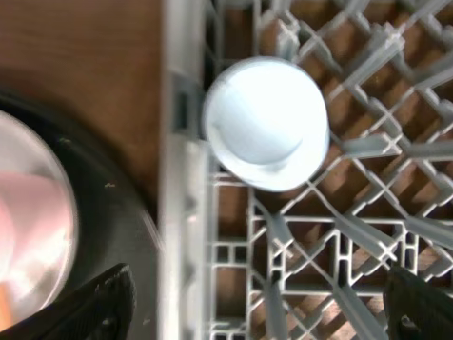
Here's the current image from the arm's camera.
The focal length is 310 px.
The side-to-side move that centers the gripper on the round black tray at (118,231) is 10.9 centimeters left.
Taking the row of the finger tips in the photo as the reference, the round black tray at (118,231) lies above it.
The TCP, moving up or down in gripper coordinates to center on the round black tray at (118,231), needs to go 7.6 centimeters down.
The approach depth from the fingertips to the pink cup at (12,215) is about 6.5 centimeters.
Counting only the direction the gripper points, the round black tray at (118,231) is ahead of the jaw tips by 12.9 centimeters.
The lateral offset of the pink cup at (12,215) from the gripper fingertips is 12.9 centimeters left.
